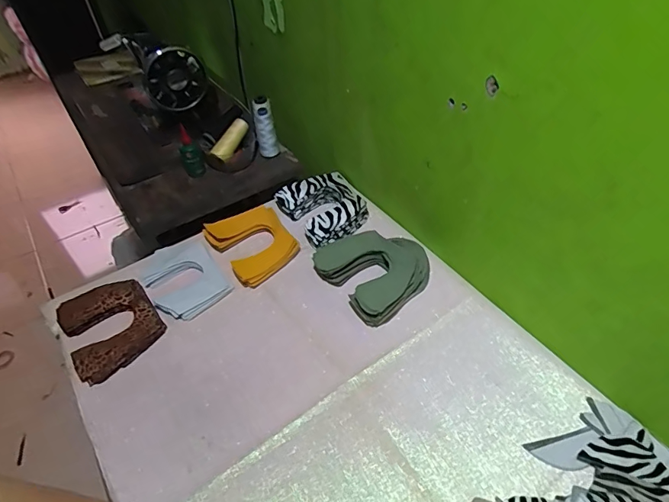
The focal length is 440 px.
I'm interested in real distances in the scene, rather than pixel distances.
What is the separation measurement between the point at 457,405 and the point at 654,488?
0.774ft

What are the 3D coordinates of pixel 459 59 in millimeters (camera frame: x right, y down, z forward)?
(161, -246, 563)

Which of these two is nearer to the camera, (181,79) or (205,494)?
(205,494)

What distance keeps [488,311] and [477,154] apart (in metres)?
0.255

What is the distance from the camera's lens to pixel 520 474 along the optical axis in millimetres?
543

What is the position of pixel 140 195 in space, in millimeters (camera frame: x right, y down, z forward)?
(-447, -128, 1032)

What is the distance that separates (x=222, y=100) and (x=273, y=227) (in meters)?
0.399

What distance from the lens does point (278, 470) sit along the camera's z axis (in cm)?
56.7

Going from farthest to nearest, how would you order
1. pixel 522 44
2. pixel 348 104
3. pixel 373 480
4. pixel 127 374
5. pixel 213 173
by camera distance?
pixel 213 173, pixel 348 104, pixel 127 374, pixel 373 480, pixel 522 44

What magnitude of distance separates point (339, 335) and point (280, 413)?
0.155 m

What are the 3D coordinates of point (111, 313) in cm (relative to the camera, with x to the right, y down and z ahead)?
(-36.9, 10.5, 74.3)

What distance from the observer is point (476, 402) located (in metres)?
0.611

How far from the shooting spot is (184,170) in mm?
1032

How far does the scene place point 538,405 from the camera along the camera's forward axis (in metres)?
0.601

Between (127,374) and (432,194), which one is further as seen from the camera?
(432,194)

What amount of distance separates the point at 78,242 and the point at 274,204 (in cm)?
169.5

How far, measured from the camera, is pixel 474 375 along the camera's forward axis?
0.640 m

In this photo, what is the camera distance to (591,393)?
1.972 feet

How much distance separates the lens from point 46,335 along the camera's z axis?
5.599 ft

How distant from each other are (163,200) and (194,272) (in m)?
0.299

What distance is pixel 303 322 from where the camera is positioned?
0.734 meters

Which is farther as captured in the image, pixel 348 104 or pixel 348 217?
pixel 348 104

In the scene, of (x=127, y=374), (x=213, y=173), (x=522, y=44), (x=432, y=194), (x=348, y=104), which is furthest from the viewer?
(x=213, y=173)
